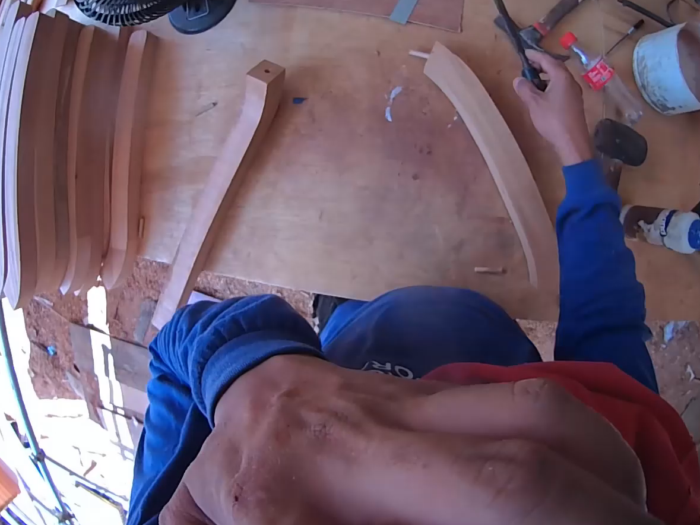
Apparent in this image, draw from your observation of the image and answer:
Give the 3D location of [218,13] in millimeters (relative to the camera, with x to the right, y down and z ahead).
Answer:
(-240, -439, 510)

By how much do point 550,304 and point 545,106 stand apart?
32.4cm

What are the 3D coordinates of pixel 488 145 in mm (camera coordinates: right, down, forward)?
(202, -165, 483)

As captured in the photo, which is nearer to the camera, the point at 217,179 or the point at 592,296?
the point at 592,296

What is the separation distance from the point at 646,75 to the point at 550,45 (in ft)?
0.610

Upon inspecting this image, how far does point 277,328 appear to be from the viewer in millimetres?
195

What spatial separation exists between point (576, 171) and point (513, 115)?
0.644 ft

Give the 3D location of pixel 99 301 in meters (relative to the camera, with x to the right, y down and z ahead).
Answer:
(-1.263, 0.231, 1.529)

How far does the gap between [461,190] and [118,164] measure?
61.0 cm

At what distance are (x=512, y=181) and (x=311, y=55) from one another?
0.375 meters

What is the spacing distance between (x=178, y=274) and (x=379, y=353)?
0.413m

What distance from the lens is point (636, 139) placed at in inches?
17.01

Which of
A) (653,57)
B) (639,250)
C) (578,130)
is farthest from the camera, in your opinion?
(639,250)

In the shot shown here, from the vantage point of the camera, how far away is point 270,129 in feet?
1.837

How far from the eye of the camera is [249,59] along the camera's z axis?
21.20 inches

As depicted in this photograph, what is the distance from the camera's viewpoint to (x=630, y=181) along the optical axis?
464mm

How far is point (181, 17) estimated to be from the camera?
51.0 cm

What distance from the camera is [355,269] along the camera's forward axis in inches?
23.35

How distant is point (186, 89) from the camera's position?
55.7 centimetres

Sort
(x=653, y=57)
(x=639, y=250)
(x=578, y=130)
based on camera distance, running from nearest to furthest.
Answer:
1. (x=578, y=130)
2. (x=653, y=57)
3. (x=639, y=250)

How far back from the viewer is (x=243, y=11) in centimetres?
51.1

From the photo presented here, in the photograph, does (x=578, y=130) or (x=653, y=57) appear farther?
(x=653, y=57)
